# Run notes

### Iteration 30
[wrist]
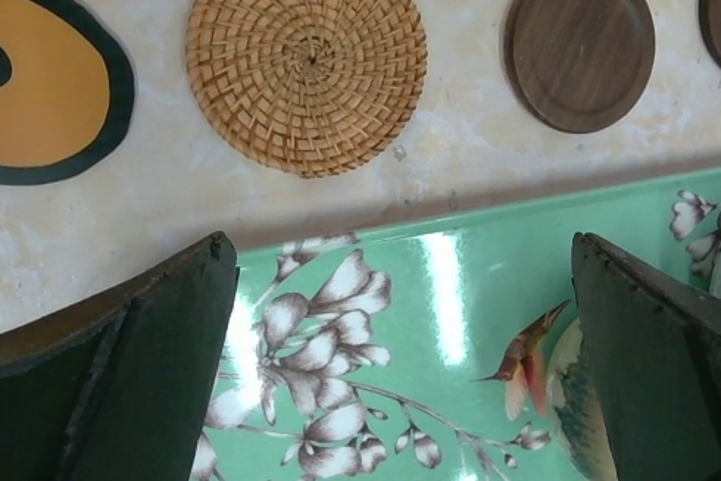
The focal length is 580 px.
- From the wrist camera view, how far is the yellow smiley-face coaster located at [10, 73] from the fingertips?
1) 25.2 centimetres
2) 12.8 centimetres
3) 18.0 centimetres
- 3

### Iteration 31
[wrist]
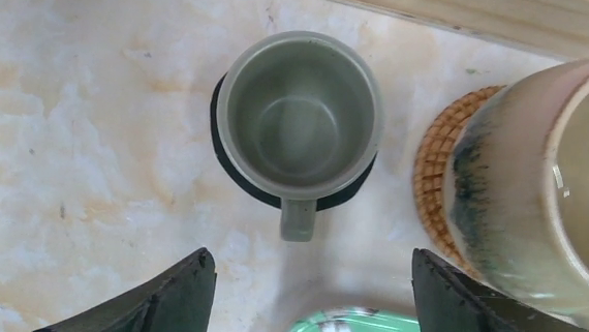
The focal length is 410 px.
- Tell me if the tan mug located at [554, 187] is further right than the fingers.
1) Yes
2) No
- 1
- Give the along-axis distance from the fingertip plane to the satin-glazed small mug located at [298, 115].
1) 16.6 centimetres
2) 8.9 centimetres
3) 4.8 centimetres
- 2
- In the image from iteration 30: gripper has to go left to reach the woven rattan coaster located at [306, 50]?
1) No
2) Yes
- 2
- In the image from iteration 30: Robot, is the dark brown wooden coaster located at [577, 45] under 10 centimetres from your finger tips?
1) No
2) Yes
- 1
